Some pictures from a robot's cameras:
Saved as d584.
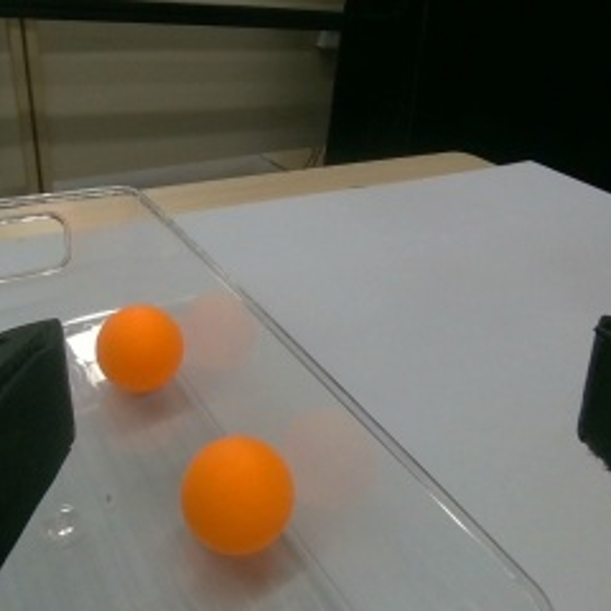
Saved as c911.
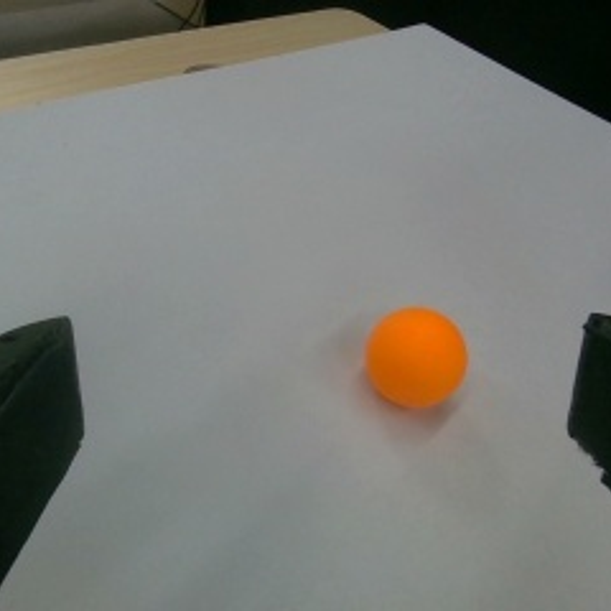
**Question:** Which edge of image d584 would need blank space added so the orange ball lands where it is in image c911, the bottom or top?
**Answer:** Bottom.

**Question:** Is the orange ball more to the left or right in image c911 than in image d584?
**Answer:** Right.

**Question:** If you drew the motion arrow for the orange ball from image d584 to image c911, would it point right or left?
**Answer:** Right.

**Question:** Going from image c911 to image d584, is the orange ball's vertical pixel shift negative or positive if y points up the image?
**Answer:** Negative.

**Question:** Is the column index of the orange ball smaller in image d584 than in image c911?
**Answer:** Yes.

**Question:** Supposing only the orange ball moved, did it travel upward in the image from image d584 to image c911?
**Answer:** Yes.

